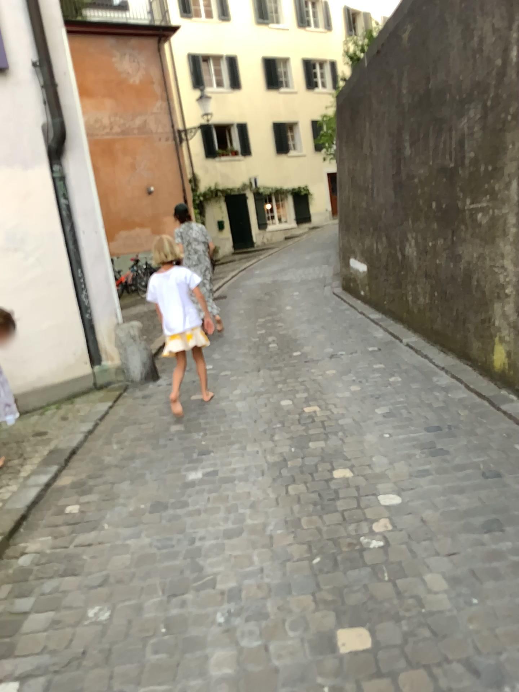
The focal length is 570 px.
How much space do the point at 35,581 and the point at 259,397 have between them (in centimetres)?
219

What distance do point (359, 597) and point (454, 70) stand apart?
12.5 feet

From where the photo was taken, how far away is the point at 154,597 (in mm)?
2168

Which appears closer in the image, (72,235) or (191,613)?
(191,613)

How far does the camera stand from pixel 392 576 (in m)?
2.12

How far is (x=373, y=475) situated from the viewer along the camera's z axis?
9.48 feet

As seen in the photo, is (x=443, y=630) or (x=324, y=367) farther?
(x=324, y=367)

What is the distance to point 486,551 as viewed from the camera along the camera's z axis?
2.19m

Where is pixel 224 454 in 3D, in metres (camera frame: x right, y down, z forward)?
(-0.21, 0.65, 3.35)

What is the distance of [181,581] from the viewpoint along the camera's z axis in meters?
2.24

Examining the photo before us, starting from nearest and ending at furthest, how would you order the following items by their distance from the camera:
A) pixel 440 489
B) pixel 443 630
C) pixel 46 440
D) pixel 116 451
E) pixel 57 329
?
pixel 443 630, pixel 440 489, pixel 116 451, pixel 46 440, pixel 57 329

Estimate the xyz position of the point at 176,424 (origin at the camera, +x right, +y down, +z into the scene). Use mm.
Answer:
(-583, 553, 3900)

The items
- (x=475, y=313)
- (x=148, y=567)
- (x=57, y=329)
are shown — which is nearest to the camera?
(x=148, y=567)

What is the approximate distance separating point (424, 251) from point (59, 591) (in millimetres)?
3968

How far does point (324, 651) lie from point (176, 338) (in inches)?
106

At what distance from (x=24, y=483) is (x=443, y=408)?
2563 millimetres

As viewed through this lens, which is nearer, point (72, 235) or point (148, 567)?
point (148, 567)

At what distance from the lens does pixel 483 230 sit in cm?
392

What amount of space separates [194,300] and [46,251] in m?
1.37

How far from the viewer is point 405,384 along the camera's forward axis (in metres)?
4.18

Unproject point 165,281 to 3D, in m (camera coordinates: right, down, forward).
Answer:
(-0.70, -0.46, 4.16)

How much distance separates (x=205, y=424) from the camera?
12.6 feet

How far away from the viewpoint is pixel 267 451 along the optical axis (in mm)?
3330
